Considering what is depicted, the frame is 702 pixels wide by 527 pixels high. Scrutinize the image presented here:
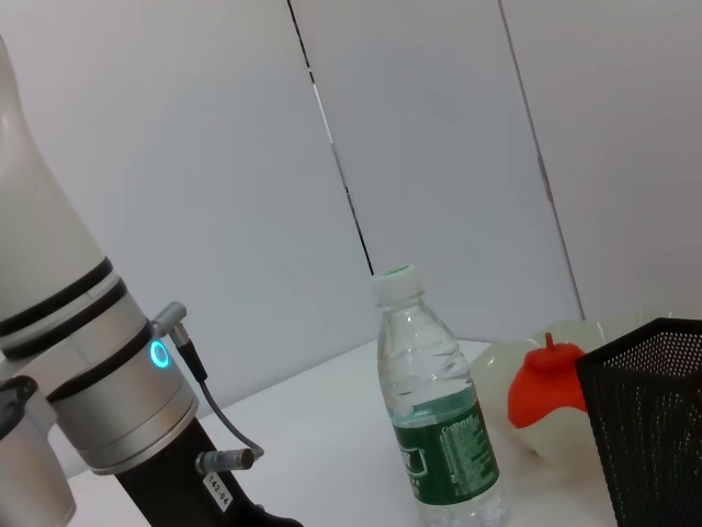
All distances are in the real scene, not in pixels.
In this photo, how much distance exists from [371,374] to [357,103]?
367mm

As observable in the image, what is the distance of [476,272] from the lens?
31.87 inches

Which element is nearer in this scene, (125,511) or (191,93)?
(125,511)

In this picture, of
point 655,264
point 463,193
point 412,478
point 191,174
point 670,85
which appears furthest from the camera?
point 191,174

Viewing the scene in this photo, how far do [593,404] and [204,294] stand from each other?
648 millimetres

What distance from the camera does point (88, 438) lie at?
0.311 m

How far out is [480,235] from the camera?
2.556 feet

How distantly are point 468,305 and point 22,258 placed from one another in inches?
24.84

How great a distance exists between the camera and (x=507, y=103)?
2.215 ft

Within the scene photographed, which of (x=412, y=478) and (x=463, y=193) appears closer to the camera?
(x=412, y=478)

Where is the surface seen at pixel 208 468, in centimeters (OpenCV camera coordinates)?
(-7.6, 10.3, 33.8)

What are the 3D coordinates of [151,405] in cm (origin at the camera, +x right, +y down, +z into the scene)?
(-9.8, 6.7, 31.8)

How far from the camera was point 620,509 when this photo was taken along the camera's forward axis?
1.230 ft

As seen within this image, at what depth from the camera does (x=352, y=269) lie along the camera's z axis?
1011mm

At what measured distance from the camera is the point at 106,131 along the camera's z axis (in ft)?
2.829

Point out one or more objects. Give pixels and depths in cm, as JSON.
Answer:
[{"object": "bottle", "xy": [439, 422], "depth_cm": 41.5}, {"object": "panelled wall", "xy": [417, 132], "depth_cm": 81.8}, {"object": "orange", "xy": [545, 384], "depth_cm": 50.6}]

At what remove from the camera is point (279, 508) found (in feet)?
1.825

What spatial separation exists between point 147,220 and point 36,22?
0.273 m
